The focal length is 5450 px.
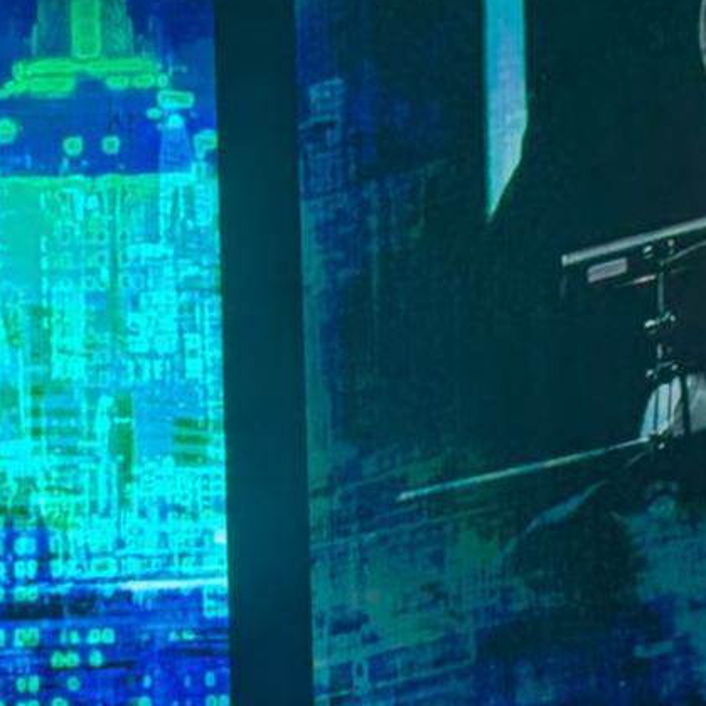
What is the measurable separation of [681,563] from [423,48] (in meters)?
3.39

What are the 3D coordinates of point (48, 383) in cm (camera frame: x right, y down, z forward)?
(-140, 14, 2502)

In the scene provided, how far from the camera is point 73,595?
964 inches

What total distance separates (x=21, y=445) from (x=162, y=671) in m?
1.39

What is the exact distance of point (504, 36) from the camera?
22870 mm

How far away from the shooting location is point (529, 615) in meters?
21.8

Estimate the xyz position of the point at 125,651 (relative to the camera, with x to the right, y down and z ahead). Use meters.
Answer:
(-1.01, 1.33, 24.28)

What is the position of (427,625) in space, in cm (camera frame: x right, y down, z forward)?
(30, 112, 2230)

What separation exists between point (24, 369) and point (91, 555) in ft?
3.32

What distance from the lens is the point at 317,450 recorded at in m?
23.4

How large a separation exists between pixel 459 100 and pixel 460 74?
107 mm

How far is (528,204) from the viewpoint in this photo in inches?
883

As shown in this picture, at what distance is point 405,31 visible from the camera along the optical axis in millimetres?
23559

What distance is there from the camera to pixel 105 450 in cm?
2479

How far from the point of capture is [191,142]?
25241mm

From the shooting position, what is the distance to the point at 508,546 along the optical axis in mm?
22004

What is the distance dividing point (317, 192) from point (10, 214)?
206 cm

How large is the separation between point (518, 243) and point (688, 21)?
1255 millimetres
